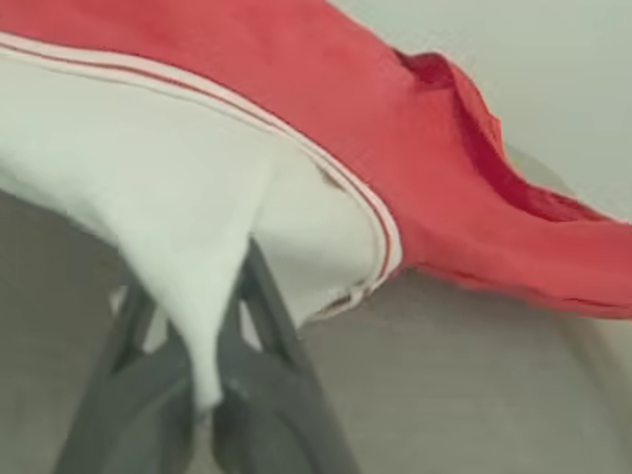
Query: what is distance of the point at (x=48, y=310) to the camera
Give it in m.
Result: 0.168
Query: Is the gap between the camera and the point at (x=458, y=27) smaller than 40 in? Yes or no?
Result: yes
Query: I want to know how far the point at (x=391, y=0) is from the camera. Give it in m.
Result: 0.687
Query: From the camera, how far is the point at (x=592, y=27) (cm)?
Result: 82.2
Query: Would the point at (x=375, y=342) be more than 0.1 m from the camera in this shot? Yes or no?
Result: yes
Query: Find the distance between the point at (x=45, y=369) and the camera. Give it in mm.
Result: 158
